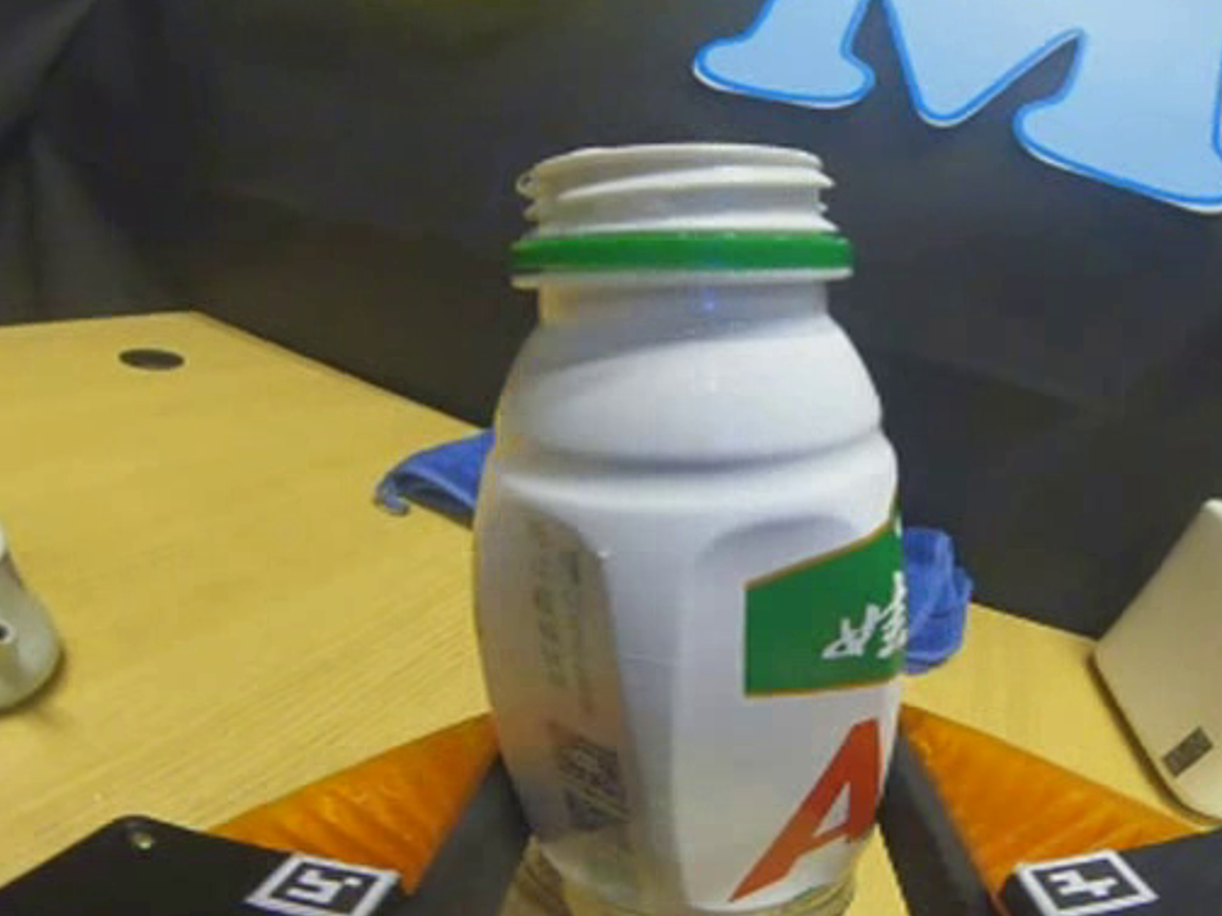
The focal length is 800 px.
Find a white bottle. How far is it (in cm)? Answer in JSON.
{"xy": [688, 492], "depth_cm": 8.3}
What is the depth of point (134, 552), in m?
0.29
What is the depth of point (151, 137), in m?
0.60
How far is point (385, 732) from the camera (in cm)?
24.0
